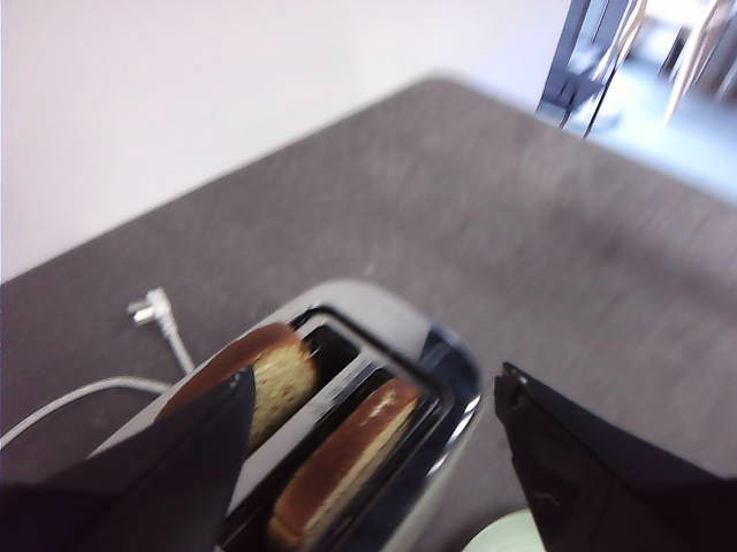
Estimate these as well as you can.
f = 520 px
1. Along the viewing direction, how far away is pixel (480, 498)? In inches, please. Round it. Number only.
18
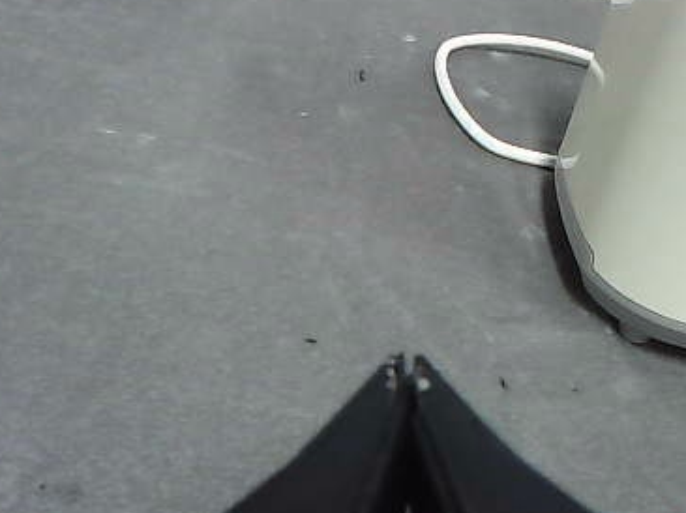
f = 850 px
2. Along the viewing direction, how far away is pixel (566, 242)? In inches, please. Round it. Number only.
16
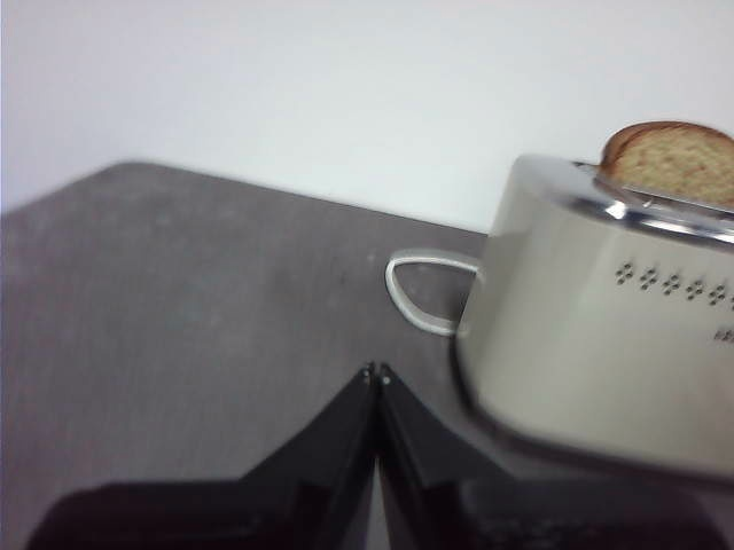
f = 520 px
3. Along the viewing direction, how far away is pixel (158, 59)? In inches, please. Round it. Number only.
27
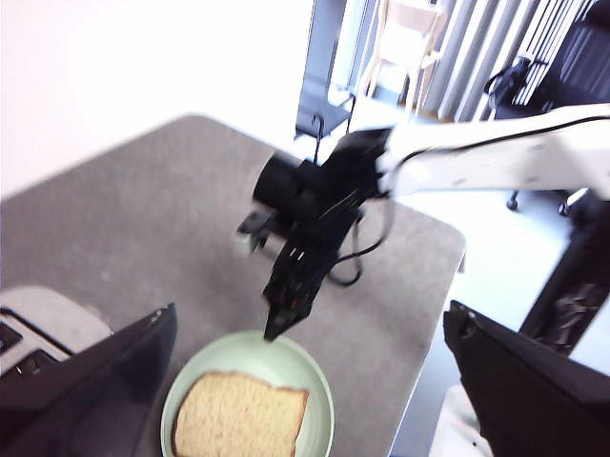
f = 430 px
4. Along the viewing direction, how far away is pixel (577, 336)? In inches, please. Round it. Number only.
24
